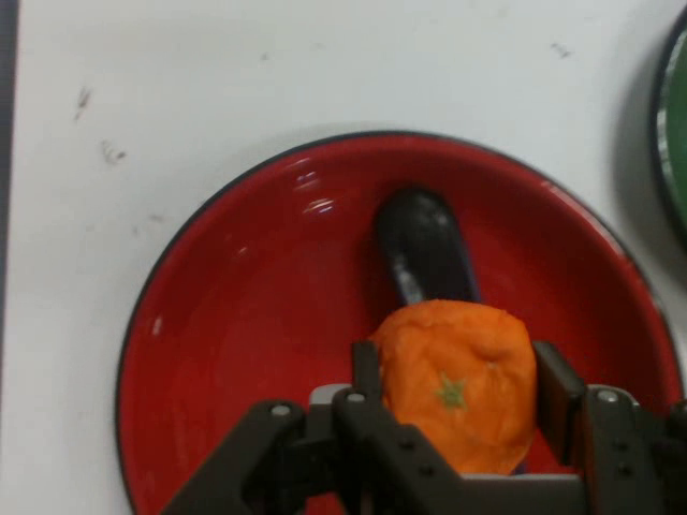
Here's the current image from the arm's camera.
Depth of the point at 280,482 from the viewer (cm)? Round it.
The camera is 13 cm from the point at 280,482.
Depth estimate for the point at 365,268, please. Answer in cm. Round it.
Somewhere near 32 cm.
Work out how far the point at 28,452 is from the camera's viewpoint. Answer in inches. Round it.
The camera is 13 in from the point at 28,452.
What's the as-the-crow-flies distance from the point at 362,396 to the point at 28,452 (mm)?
Around 264 mm.
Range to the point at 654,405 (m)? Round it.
It's about 0.27 m away.
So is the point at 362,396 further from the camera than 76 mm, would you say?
yes
